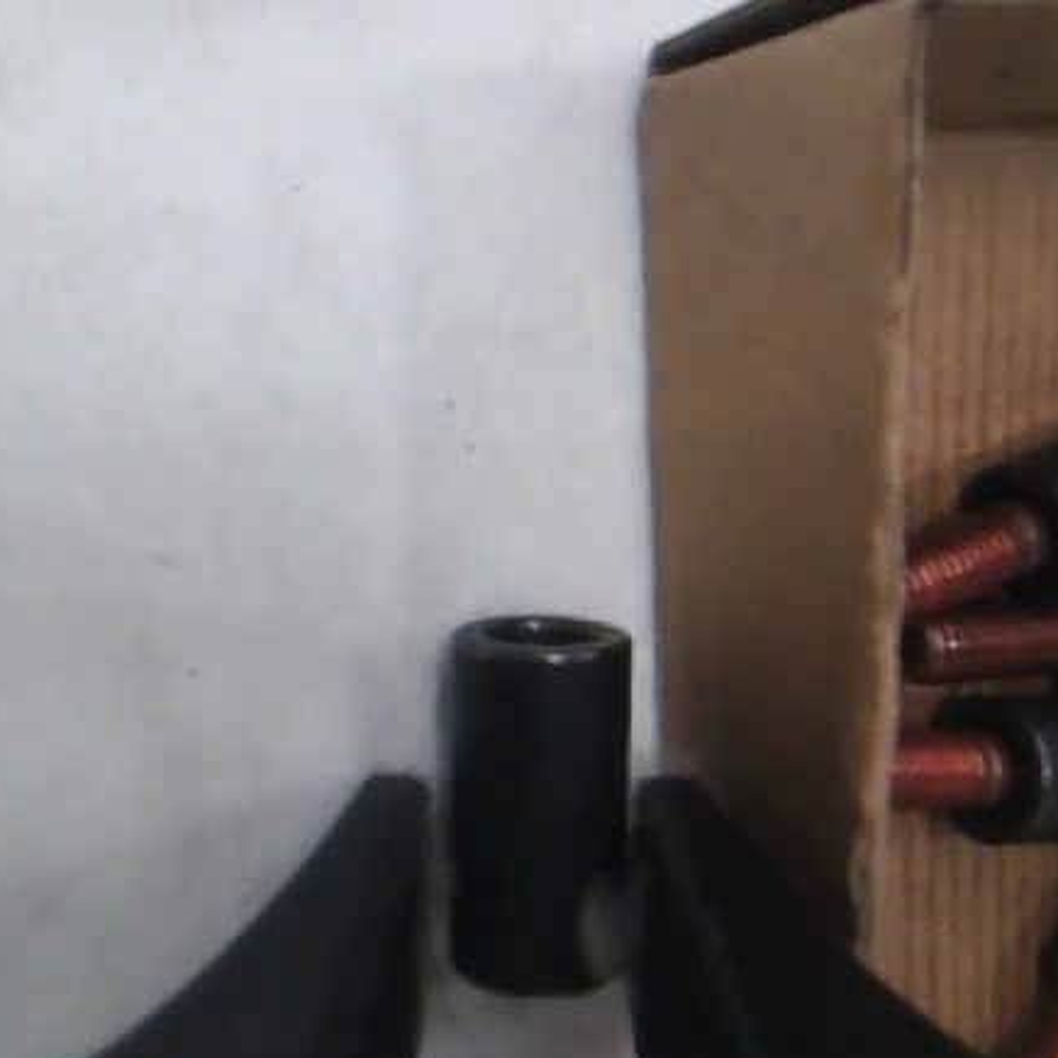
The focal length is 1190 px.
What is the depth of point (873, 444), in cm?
9.2
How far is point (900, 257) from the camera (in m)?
0.088
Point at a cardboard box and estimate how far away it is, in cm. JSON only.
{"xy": [766, 488], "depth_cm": 10.5}
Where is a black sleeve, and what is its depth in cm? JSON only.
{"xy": [535, 759], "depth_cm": 10.5}
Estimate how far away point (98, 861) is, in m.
0.104
